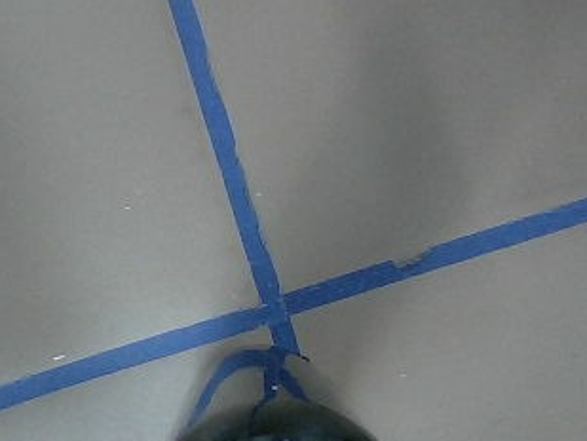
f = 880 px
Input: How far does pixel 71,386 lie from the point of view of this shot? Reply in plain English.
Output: The z-distance from the camera to pixel 71,386 is 37.3 cm.
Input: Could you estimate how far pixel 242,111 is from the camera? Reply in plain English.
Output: From the lens, pixel 242,111 is about 37.5 cm away.
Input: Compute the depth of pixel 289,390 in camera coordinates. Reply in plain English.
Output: From the viewpoint of this photo, pixel 289,390 is 36.8 cm away.
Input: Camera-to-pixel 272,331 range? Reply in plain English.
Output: The distance between the lens and pixel 272,331 is 37.8 cm.
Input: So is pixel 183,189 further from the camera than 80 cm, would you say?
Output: No
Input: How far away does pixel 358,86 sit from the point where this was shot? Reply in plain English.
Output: In this image, the depth of pixel 358,86 is roughly 37.8 cm.
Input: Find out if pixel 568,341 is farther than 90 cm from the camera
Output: No
